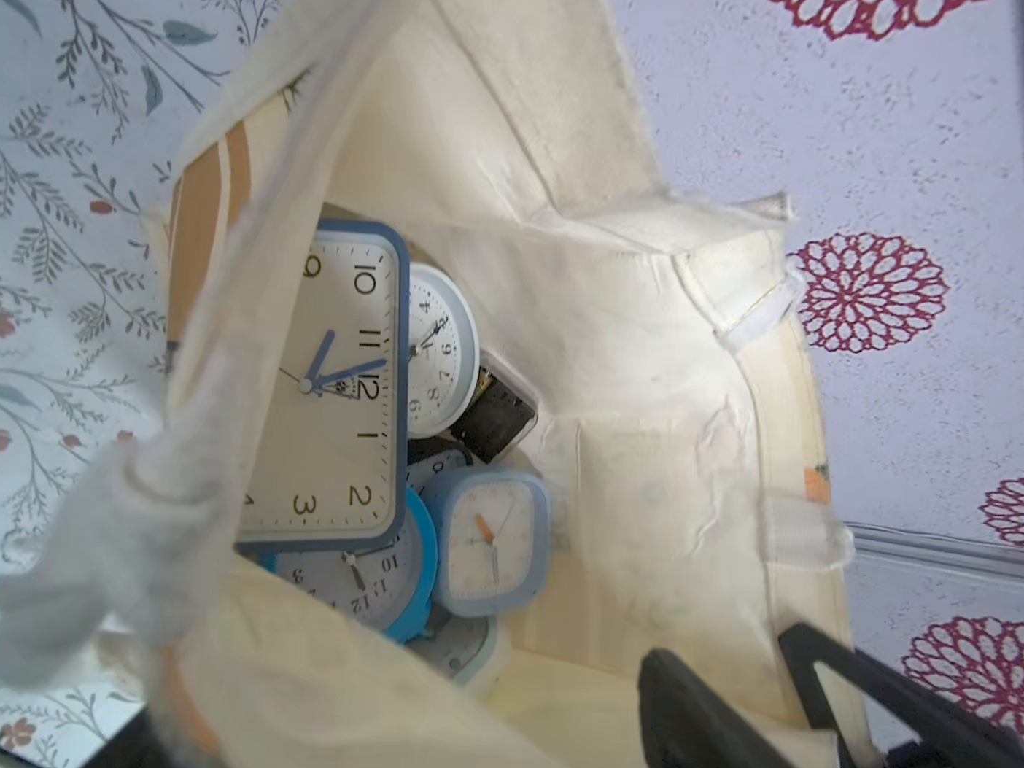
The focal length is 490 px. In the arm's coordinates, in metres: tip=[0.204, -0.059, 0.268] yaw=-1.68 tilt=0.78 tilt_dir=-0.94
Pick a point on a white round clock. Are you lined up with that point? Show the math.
White round clock: at (443, 342)
Where the gripper would land if lowered vertically: (193, 492)
Gap right in the image ≈ 0.104 m
Gap up in the image ≈ 0.083 m
Image right, in the arm's axes = (cos(yaw), sin(yaw)) = (cos(-1.68), sin(-1.68)) = (-0.109, -0.994)
Image up, in the arm's axes = (-sin(yaw), cos(yaw)) = (0.994, -0.109)
Move = gap right · image right + gap up · image up = 0.104 · (-0.109, -0.994) + 0.083 · (0.994, -0.109) = (0.071, -0.112) m
Target = tip + move = (0.204, -0.059) + (0.071, -0.112) = (0.275, -0.171) m
Length of the move = √(0.071² + (-0.112)²) = 0.133 m
Lined up (within 0.02 m)? 0.133 ≥ 0.02, so no
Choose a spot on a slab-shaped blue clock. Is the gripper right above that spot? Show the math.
Slab-shaped blue clock: at (332, 360)
Where the gripper would land if lowered vertically: (193, 492)
Gap right in the image ≈ 0.028 m
Gap up in the image ≈ 0.067 m
Image right, in the arm's axes = (cos(yaw), sin(yaw)) = (cos(-1.68), sin(-1.68)) = (-0.109, -0.994)
Image up, in the arm's axes = (-sin(yaw), cos(yaw)) = (0.994, -0.109)
Move = gap right · image right + gap up · image up = 0.028 · (-0.109, -0.994) + 0.067 · (0.994, -0.109) = (0.064, -0.035) m
Target = tip + move = (0.204, -0.059) + (0.064, -0.035) = (0.268, -0.094) m
Length of the move = √(0.064² + (-0.035)²) = 0.073 m
Lined up (within 0.02 m)? 0.073 ≥ 0.02, so no
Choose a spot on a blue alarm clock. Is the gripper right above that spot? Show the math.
Blue alarm clock: at (492, 509)
Where the gripper would land if lowered vertically: (193, 492)
Gap right in the image ≈ 0.145 m
Gap up in the image ≈ -0.008 m
Image right, in the arm's axes = (cos(yaw), sin(yaw)) = (cos(-1.68), sin(-1.68)) = (-0.109, -0.994)
Image up, in the arm's axes = (-sin(yaw), cos(yaw)) = (0.994, -0.109)
Move = gap right · image right + gap up · image up = 0.145 · (-0.109, -0.994) + (-0.008) · (0.994, -0.109) = (-0.024, -0.143) m
Target = tip + move = (0.204, -0.059) + (-0.024, -0.143) = (0.180, -0.202) m
Length of the move = √((-0.024)² + (-0.143)²) = 0.145 m
Lined up (within 0.02 m)? 0.145 ≥ 0.02, so no
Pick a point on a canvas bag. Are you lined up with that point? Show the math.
Canvas bag: at (492, 108)
Where the gripper would land if lowered vertically: (193, 492)
Gap right in the image ≈ 0.053 m
Gap up in the image ≈ 0.144 m
Image right, in the arm's axes = (cos(yaw), sin(yaw)) = (cos(-1.68), sin(-1.68)) = (-0.109, -0.994)
Image up, in the arm's axes = (-sin(yaw), cos(yaw)) = (0.994, -0.109)
Move = gap right · image right + gap up · image up = 0.053 · (-0.109, -0.994) + 0.144 · (0.994, -0.109) = (0.137, -0.068) m
Target = tip + move = (0.204, -0.059) + (0.137, -0.068) = (0.341, -0.127) m
Length of the move = √(0.137² + (-0.068)²) = 0.153 m
Lined up (within 0.02 m)? 0.153 ≥ 0.02, so no
